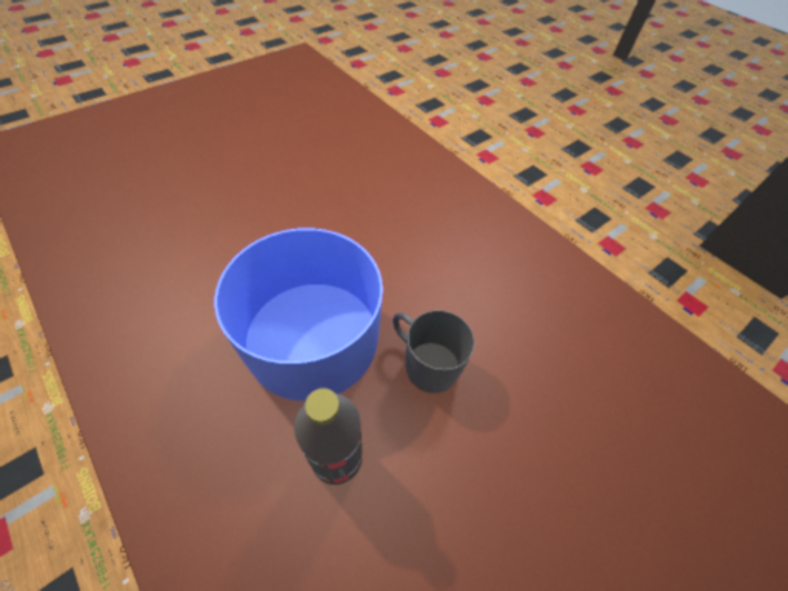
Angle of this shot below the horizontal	55 deg
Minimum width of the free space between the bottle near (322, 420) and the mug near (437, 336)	11 centimeters
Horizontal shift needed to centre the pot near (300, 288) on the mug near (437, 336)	19 centimeters
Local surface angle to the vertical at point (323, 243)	1 deg
